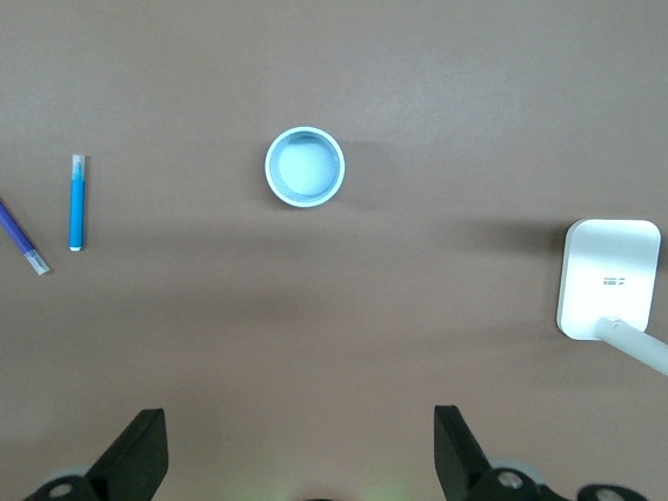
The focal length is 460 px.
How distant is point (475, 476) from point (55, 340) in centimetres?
71.1

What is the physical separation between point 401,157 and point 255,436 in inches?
18.24

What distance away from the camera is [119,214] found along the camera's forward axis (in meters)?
0.625

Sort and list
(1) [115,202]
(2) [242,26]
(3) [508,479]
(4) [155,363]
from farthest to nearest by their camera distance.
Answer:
(4) [155,363] > (1) [115,202] > (2) [242,26] > (3) [508,479]

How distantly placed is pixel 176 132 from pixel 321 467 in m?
0.533

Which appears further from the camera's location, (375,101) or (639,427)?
(639,427)

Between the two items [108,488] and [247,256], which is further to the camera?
[247,256]

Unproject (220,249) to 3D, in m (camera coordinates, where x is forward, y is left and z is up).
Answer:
(0.632, 0.158, 0.001)

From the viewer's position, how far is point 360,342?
654 millimetres

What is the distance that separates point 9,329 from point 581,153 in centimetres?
84.2

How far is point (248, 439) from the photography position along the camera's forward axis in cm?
68.7

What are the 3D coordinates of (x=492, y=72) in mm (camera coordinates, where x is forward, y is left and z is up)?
(580, -202, 228)

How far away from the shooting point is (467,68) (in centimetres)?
58.0

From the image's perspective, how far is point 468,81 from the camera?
0.583 metres

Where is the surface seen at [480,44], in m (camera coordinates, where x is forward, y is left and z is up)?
(0.574, -0.186, 0.262)

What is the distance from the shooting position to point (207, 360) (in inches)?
26.12

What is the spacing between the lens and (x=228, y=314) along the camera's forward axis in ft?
2.131

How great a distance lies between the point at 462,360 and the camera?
65.6 centimetres

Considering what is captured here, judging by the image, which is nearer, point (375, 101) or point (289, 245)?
point (375, 101)

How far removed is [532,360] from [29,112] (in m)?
0.775

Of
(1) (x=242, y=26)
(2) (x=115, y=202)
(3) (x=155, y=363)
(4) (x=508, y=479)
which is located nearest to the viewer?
(4) (x=508, y=479)

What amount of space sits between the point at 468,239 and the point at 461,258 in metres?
0.028

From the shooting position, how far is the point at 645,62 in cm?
57.5
